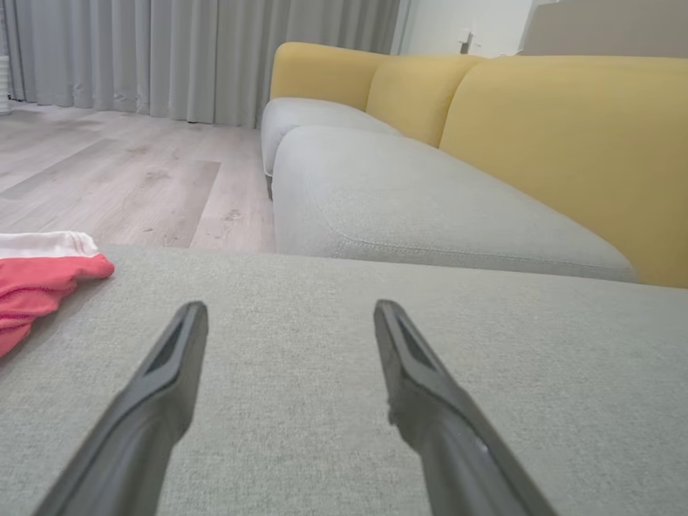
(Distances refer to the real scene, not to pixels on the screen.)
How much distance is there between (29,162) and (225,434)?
2.114 m

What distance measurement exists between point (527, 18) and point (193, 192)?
1.516 m

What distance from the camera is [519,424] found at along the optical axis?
25.6 centimetres

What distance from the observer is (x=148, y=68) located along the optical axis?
3.263 metres

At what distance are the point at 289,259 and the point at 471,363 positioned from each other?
0.207m

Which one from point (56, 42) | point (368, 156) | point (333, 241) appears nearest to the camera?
point (333, 241)

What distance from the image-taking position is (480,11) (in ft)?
7.199

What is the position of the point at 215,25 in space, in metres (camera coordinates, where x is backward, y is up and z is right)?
(-3.236, 1.788, -0.982)

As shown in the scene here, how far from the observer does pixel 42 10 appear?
9.669 ft

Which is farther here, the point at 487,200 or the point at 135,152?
the point at 135,152

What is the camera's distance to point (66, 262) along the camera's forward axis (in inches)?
11.37

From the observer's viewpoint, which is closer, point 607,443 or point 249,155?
point 607,443

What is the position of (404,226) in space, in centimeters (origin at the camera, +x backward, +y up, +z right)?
(-68.1, 4.9, 9.1)

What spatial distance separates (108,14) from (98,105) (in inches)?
26.86

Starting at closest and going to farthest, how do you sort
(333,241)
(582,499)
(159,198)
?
1. (582,499)
2. (333,241)
3. (159,198)

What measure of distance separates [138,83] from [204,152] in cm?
141.0

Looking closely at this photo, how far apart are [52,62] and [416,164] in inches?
134.68

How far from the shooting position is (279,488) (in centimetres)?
18.7

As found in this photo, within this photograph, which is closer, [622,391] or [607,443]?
[607,443]

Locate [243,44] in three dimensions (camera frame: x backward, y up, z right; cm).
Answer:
(-334.0, 167.7, -78.9)

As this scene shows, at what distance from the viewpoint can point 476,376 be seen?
0.289 metres

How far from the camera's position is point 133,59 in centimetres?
322.7

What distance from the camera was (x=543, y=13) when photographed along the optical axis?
1721mm
